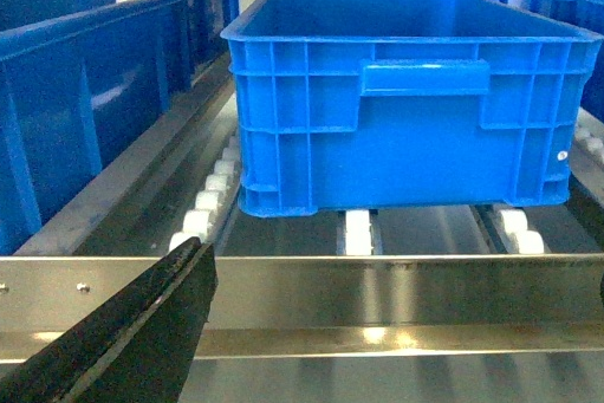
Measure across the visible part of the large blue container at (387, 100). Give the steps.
Real size ≈ 29.3 cm
Edge pixels: (238, 103), (579, 98)
Apparent size = √((579 − 238)² + (103 − 98)²) = 341 px
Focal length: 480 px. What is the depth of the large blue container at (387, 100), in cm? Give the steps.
Depth = focal length × real size / apparent size = 480 × 29.3 / 341 = 41.2 cm
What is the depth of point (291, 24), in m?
0.778
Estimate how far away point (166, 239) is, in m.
0.430
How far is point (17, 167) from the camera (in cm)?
35.9
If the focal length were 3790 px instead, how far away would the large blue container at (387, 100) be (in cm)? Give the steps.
Depth = focal length × real size / apparent size = 3790 × 29.3 / 341 = 325.7 cm
